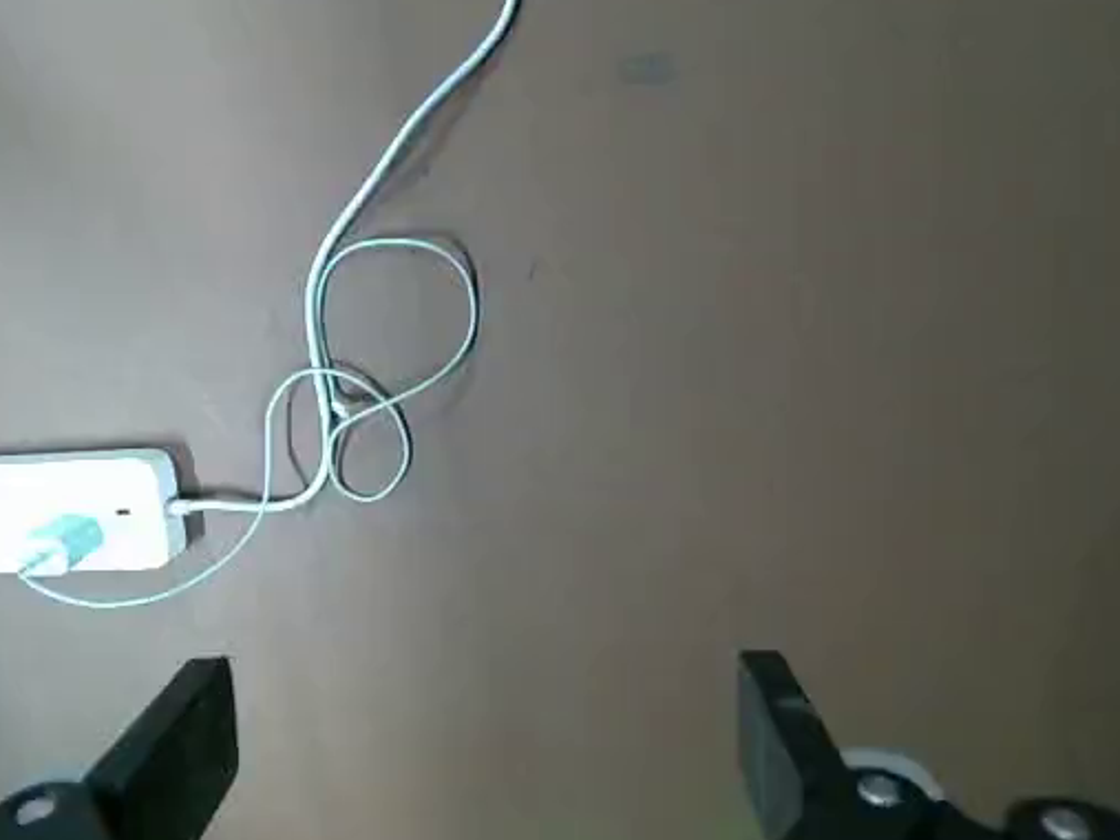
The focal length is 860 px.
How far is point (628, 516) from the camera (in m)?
0.625
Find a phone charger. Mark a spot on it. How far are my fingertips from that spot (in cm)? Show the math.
Where the fingertips would meet: at (495, 661), depth ≈ 15.6 cm
Phone charger: at (20, 511), depth ≈ 64.8 cm
Forward = object depth - fingertip depth = 64.8 - 15.6 = 49.2 cm
Right of the fingertips ≈ -38.9 cm
Down from the fingertips ≈ 6.0 cm
Total distance = √(forward² + right² + down²) = √(49.2² + (-38.9)² + 6.0²) = 63.0 cm
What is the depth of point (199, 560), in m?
0.671
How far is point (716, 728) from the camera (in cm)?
65.2
